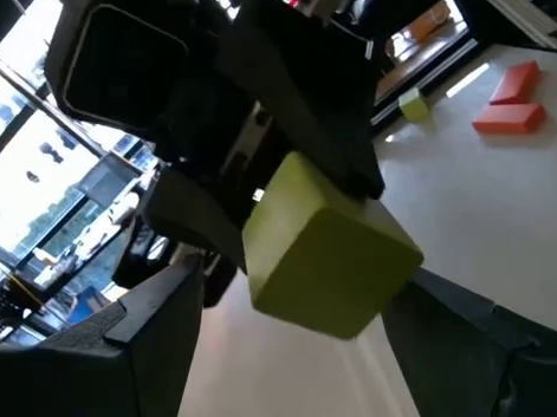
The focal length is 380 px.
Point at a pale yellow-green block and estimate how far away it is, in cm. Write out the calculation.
Location: (334, 256)
Endpoints: (286, 320), (357, 201)
Size in the image = sqrt((357 - 286)^2 + (320 - 201)^2) = 139 px
True size: about 3.1 cm
Depth = focal length * true size / size in the image = 380 * 3.1 / 139 = 8.5 cm
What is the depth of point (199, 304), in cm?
9.8
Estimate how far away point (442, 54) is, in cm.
58.2
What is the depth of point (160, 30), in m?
0.151
